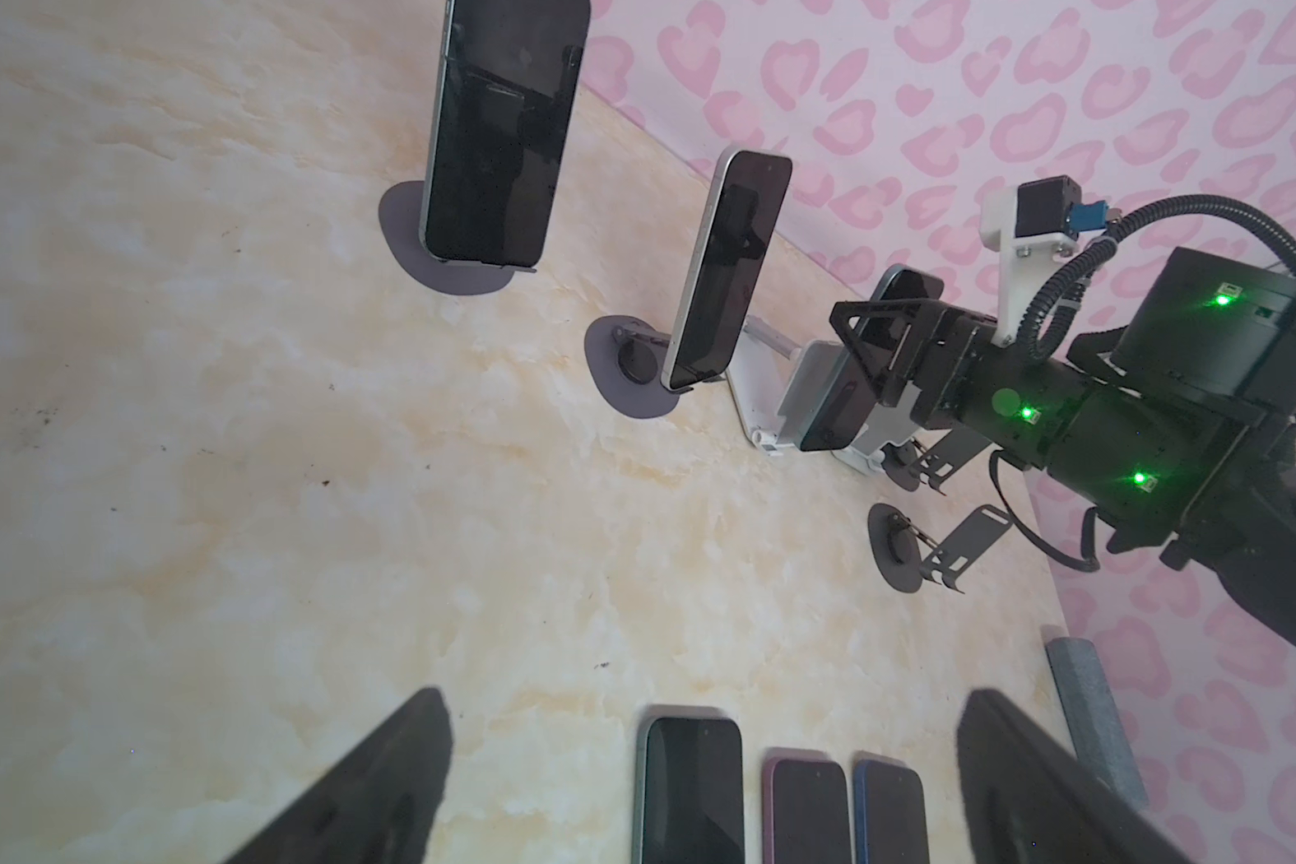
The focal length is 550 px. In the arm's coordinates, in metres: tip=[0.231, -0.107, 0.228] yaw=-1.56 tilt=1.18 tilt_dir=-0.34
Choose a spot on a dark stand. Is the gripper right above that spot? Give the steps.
Dark stand: pixel (397, 225)
Spot straight below the gripper: (379, 766)
Error right in the picture ≈ -0.070 m (measured parallel to the ground, though from here the point appears right of the landing spot)
Error up in the picture ≈ 0.268 m
Picture right, in the arm's axes = (cos(yaw), sin(yaw)) = (cos(-1.56), sin(-1.56)) = (0.011, -1.000)
Picture up, in the arm's axes = (-sin(yaw), cos(yaw)) = (1.000, 0.011)
Move = error right * picture right + error up * picture up = -0.070 * (0.011, -1.000) + 0.268 * (1.000, 0.011) = (0.267, 0.073) m
New position = tip + move = (0.231, -0.107) + (0.267, 0.073) = (0.498, -0.034) m
Length of the move = sqrt(0.267^2 + 0.073^2) = 0.277 m
Lined up (within 0.02 m)? 0.277 >= 0.02, so no
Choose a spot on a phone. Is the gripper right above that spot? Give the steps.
Phone: pixel (517, 16)
Spot straight below the gripper: (379, 766)
Error right in the picture ≈ -0.058 m (measured parallel to the ground, though from here the point appears right of the landing spot)
Error up in the picture ≈ 0.291 m
Picture right, in the arm's axes = (cos(yaw), sin(yaw)) = (cos(-1.56), sin(-1.56)) = (0.011, -1.000)
Picture up, in the arm's axes = (-sin(yaw), cos(yaw)) = (1.000, 0.011)
Move = error right * picture right + error up * picture up = -0.058 * (0.011, -1.000) + 0.291 * (1.000, 0.011) = (0.290, 0.061) m
New position = tip + move = (0.231, -0.107) + (0.290, 0.061) = (0.521, -0.046) m
Length of the move = sqrt(0.290^2 + 0.061^2) = 0.296 m
Lined up (within 0.02 m)? 0.296 >= 0.02, so no
